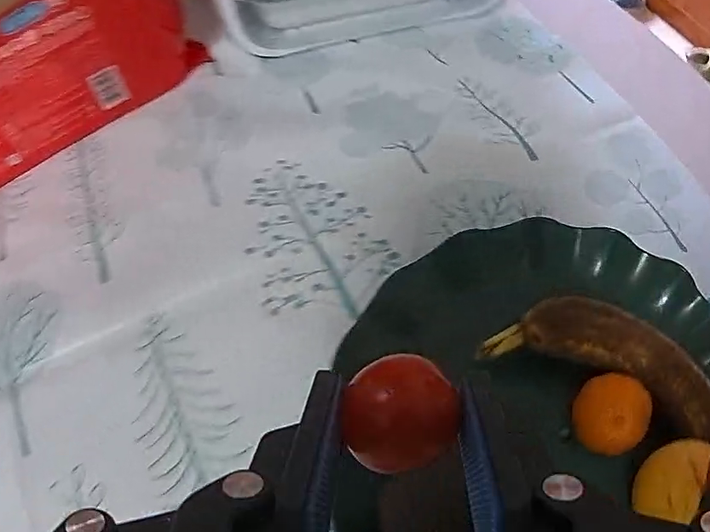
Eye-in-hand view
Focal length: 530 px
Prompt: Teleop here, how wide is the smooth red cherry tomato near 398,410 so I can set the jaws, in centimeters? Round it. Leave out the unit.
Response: 3

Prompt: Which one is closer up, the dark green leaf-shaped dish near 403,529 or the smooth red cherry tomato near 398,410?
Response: smooth red cherry tomato

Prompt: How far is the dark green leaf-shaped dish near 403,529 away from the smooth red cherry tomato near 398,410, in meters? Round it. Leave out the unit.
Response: 0.11

